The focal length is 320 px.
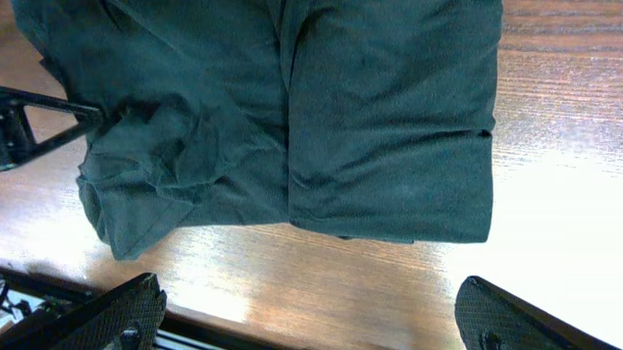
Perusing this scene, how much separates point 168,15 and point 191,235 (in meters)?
0.21

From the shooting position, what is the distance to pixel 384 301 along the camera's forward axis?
0.30 metres

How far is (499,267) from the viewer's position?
25.6cm

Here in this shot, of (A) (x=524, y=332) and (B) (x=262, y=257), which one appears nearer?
(A) (x=524, y=332)

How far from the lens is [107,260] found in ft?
1.30

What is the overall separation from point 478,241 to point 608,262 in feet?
0.34

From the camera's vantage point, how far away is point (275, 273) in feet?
1.06

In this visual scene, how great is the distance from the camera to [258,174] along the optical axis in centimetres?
27.9

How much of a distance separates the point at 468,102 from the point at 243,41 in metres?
0.17

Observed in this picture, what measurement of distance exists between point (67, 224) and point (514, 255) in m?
0.49

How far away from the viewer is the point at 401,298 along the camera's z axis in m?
0.29

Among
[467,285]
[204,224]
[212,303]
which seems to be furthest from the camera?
[212,303]

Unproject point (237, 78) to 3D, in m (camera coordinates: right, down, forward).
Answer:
(-0.058, -0.076, 0.251)

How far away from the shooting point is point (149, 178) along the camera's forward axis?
0.31m

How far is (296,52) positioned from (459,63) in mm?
107

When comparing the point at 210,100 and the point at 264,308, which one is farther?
the point at 264,308

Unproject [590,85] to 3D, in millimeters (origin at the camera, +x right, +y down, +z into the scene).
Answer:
(176, -57, 201)

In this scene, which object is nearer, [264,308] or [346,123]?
[346,123]

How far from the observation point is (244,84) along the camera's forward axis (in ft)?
0.82

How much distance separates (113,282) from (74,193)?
0.412 feet

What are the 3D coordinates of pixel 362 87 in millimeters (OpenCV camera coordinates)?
(35, -59, 216)

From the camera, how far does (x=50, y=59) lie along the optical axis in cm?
28.9

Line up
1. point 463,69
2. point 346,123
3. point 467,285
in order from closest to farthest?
point 467,285
point 463,69
point 346,123
